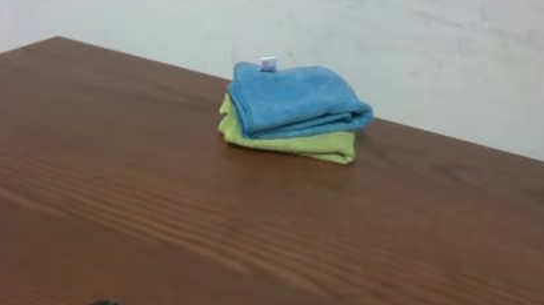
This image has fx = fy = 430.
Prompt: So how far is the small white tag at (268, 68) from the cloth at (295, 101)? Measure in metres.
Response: About 0.079 m

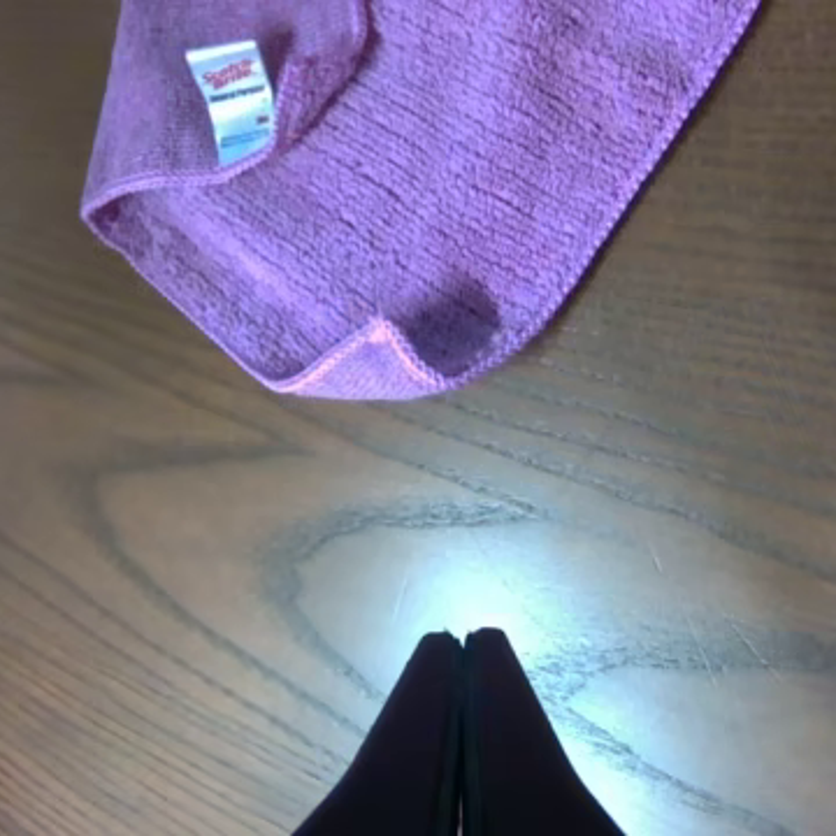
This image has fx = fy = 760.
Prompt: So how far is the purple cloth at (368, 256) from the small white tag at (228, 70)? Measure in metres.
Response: About 0.069 m

